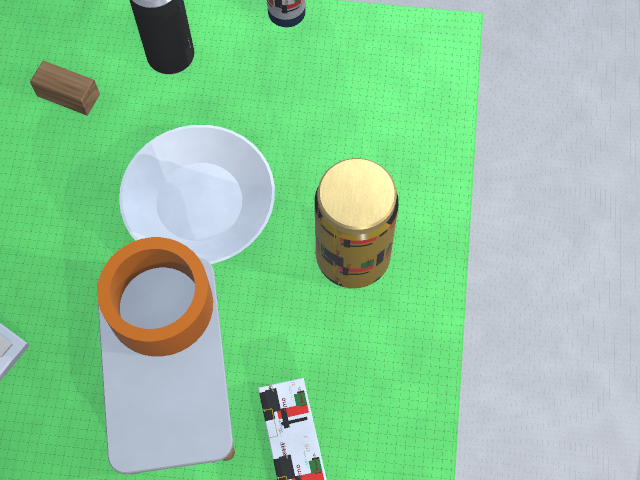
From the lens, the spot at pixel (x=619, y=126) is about 2045 mm away.
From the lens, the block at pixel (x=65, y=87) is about 1106 mm away.
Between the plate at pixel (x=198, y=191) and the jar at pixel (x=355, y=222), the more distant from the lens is the plate.
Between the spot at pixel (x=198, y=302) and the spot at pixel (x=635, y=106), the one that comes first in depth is the spot at pixel (x=198, y=302).
